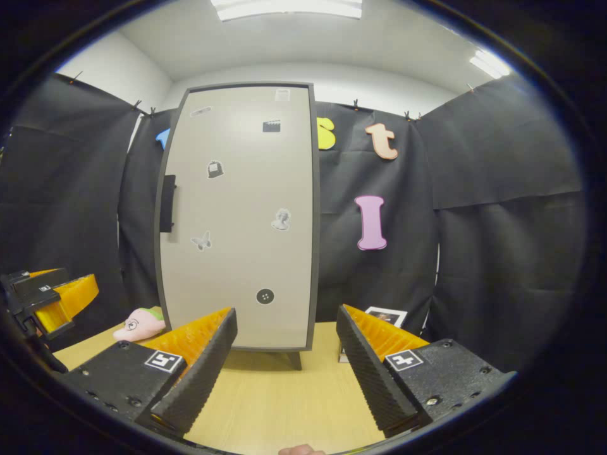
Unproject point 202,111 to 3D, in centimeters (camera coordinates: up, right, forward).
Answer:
(36.0, -26.1, 40.9)

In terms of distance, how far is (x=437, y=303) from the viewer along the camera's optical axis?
0.938 metres

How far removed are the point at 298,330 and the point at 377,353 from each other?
0.423 metres

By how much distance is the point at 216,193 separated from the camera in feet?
1.353

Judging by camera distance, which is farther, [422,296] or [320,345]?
[422,296]

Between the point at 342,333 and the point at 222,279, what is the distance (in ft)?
1.178

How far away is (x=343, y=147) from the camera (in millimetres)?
1051

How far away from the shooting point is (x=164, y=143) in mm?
812

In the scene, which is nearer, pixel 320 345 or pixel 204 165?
pixel 204 165

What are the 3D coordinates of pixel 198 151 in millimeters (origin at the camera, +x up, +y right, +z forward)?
(210, -245, 406)

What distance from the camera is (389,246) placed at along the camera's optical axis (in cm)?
101.1

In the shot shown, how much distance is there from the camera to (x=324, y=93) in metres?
1.092

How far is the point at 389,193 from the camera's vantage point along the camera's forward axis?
3.332 feet

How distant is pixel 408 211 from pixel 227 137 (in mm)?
987

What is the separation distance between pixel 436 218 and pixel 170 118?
1.701 meters

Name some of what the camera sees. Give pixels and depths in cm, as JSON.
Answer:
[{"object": "soft pink toy", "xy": [138, 325], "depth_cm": 46.7}]

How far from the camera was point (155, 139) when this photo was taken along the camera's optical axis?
0.829 metres
